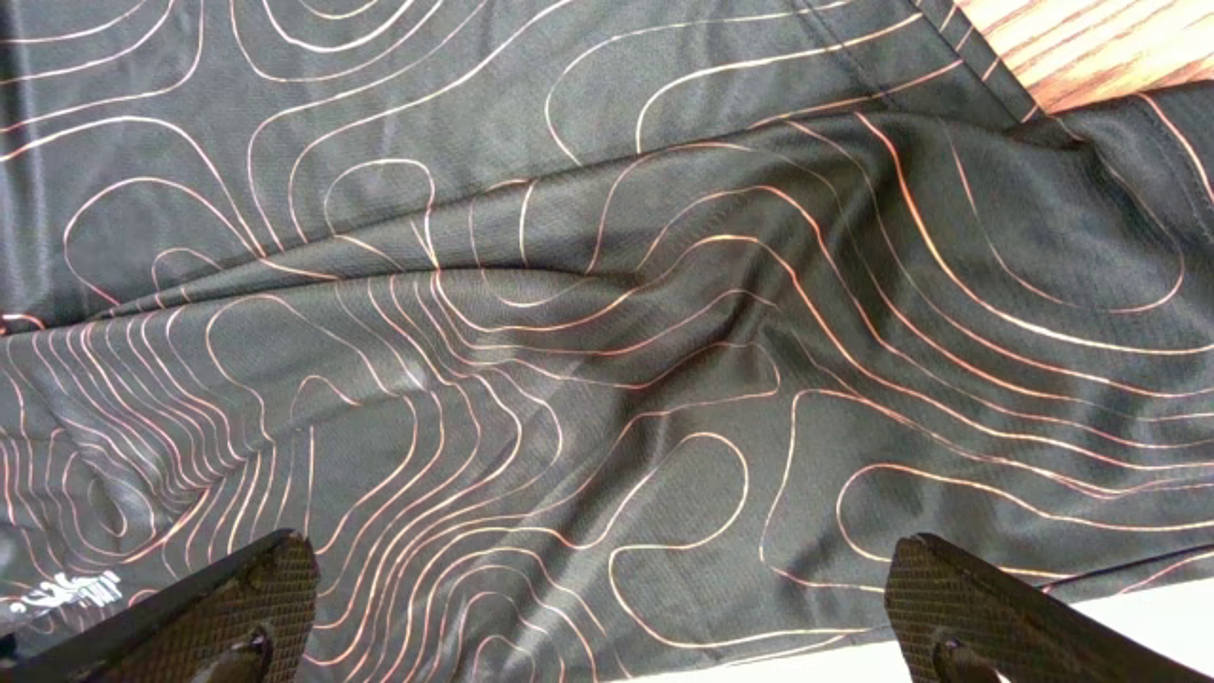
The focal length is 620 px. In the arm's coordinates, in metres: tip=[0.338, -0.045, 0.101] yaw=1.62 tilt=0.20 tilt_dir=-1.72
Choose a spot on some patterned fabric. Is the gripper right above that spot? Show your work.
Patterned fabric: at (613, 302)
Where the gripper would land: (672, 321)
Gap right in the image ~ -0.019 m
Gap up in the image ~ 0.004 m
Image right, in the arm's axes = (cos(yaw), sin(yaw)) = (cos(1.62), sin(1.62)) = (-0.049, 0.999)
Image up, in the arm's axes = (-sin(yaw), cos(yaw)) = (-0.999, -0.049)
Move = gap right * image right + gap up * image up = -0.019 * (-0.049, 0.999) + 0.004 * (-0.999, -0.049) = (-0.003, -0.019) m
Target = tip + move = (0.338, -0.045) + (-0.003, -0.019) = (0.335, -0.064) m
Length of the move = sqrt((-0.003)**2 + (-0.019)**2) = 0.019 m
Lined up (within 0.02 m)? 0.019 < 0.02, so yes
